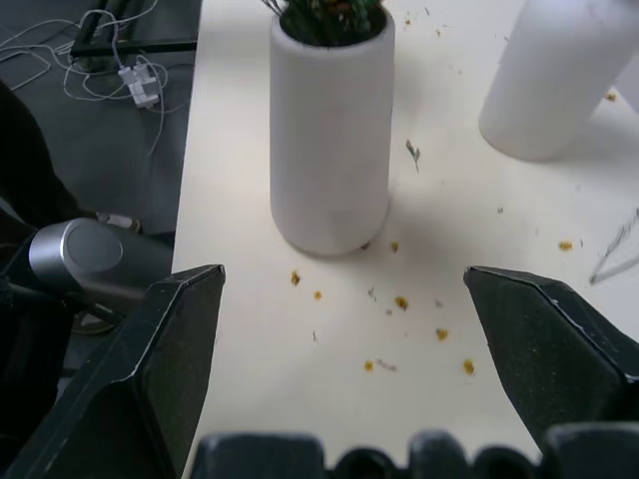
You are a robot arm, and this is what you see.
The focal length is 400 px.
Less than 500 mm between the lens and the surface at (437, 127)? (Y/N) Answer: Y
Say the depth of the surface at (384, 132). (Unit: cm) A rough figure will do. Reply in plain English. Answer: Measured from the camera, the surface at (384, 132) is 20 cm away.
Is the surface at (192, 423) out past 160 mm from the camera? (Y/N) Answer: N
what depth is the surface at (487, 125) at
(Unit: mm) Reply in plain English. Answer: From the viewpoint of this photo, the surface at (487, 125) is 304 mm away.
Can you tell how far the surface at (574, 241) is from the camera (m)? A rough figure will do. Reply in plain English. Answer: The range from the camera to the surface at (574, 241) is 0.27 m.
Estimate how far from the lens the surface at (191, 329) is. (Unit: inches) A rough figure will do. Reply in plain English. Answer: The surface at (191, 329) lies at roughly 3 in from the camera.
